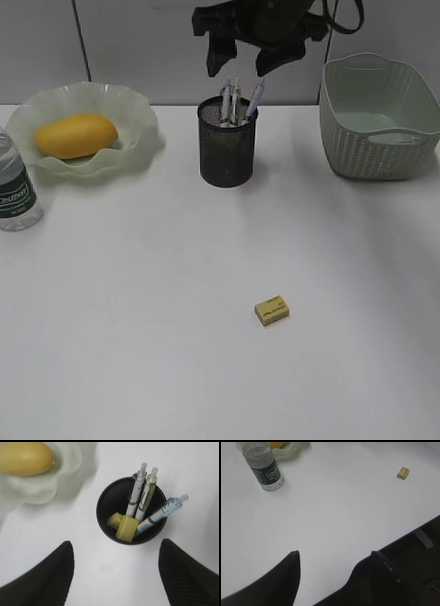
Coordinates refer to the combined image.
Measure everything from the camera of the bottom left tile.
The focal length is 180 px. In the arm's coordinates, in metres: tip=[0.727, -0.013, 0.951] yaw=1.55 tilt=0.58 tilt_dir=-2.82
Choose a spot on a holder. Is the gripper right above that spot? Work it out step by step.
Holder: at (110, 501)
Spot straight below the gripper: (132, 546)
Offset right in the image ≈ -0.031 m
Offset up in the image ≈ 0.060 m
Image right, in the arm's axes = (cos(yaw), sin(yaw)) = (cos(1.55), sin(1.55)) = (0.021, 1.000)
Image up, in the arm's axes = (-sin(yaw), cos(yaw)) = (-1.000, 0.021)
Move = offset right × image right + offset up × image up = -0.031 × (0.021, 1.000) + 0.060 × (-1.000, 0.021) = (-0.061, -0.030) m
New position = tip + move = (0.727, -0.013) + (-0.061, -0.030) = (0.666, -0.043) m
Distance to move = √((-0.061)² + (-0.030)²) = 0.068 m
Lined up (within 0.02 m)? 0.068 ≥ 0.02, so no
